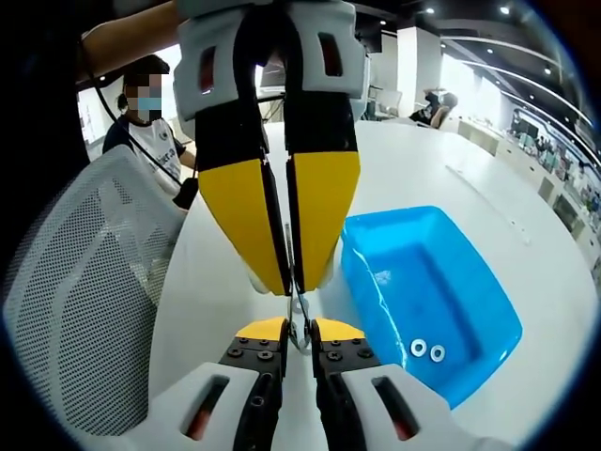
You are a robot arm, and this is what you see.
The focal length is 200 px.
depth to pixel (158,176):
58.5 cm
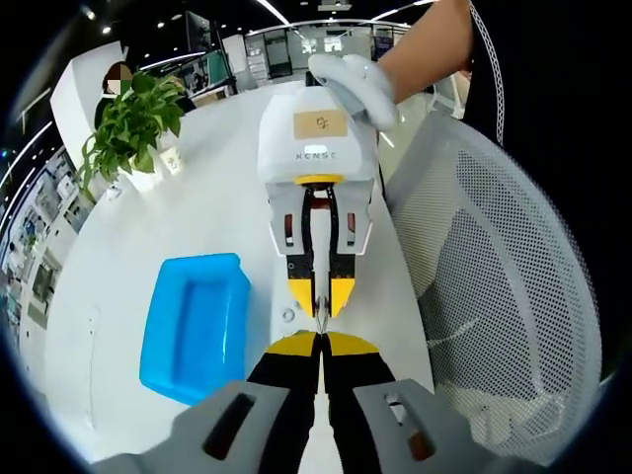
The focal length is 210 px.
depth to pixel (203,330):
21.1 cm
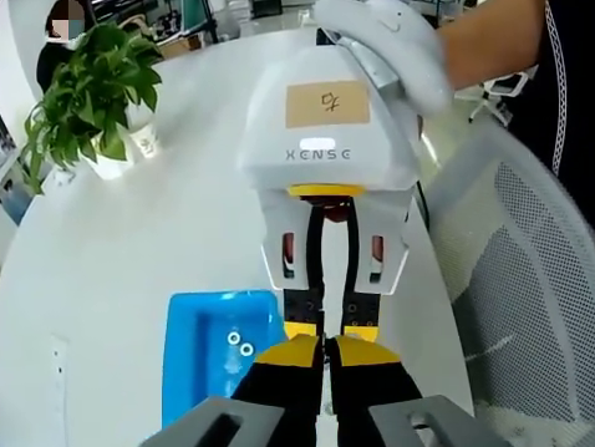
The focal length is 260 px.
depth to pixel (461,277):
28.9 cm
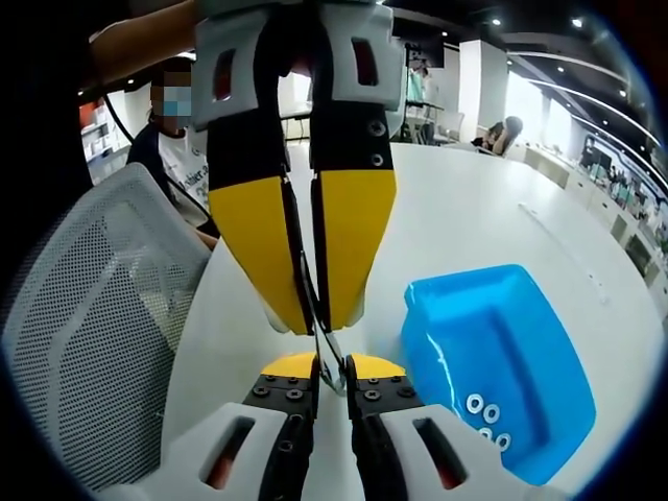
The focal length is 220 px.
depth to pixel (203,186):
67.9 cm
